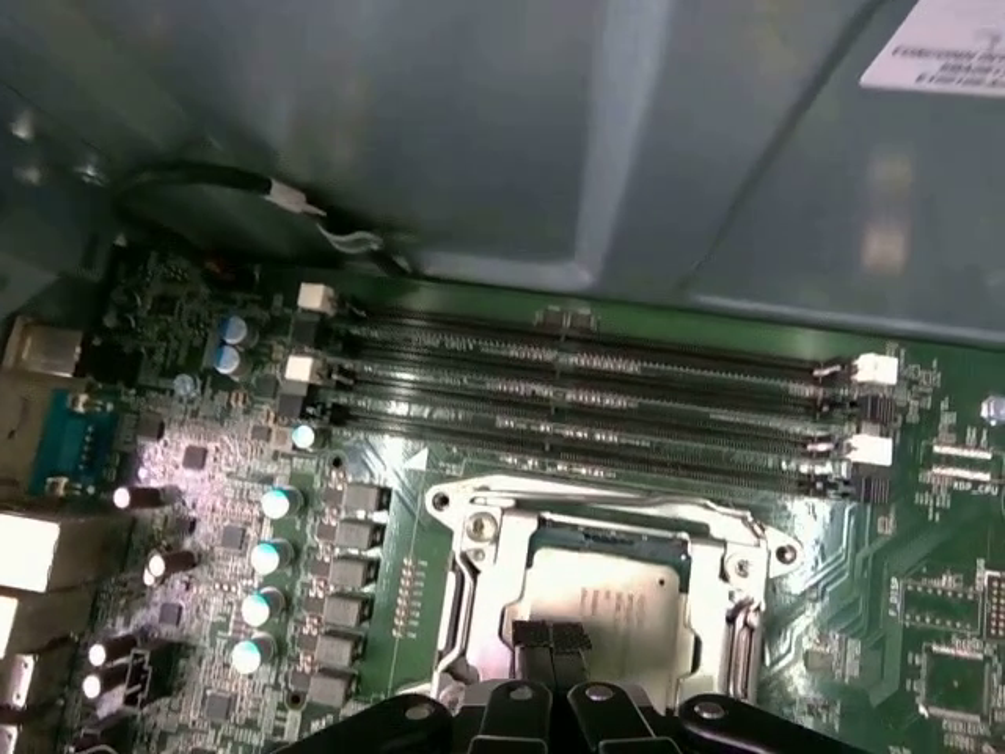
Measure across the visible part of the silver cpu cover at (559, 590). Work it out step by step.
Real size ≈ 8.2 cm
Endpoints: (447, 588), (763, 595)
Apparent size = √((763 - 447)² + (595 - 588)²) = 316 px
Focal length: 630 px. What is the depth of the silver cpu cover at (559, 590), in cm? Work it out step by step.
Depth = focal length · real size / apparent size = 630 · 8.2 / 316 = 16.3 cm
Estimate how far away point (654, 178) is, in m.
0.109
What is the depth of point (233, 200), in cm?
14.9
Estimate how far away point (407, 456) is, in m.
0.177
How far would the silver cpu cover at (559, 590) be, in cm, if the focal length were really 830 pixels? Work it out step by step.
Depth = focal length · real size / apparent size = 830 · 8.2 / 316 = 21.5 cm
